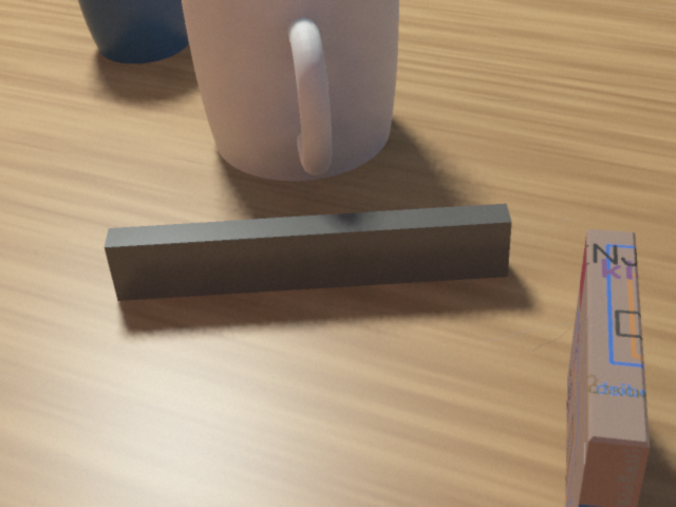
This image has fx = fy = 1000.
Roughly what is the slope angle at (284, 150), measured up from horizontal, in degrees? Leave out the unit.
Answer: 84
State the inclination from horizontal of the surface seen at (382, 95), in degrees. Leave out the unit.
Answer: 86
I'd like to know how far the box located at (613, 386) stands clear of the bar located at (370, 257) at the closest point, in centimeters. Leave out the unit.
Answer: 4.8
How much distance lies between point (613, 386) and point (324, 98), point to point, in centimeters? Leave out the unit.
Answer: 14.3
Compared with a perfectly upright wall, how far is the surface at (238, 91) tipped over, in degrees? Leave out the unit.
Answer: 3
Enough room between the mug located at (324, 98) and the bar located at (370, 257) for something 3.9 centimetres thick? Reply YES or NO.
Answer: NO
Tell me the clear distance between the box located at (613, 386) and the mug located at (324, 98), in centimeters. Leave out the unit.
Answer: 9.8
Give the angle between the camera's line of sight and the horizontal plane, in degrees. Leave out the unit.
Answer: 39
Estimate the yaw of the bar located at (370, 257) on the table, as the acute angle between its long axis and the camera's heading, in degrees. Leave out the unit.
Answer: 90
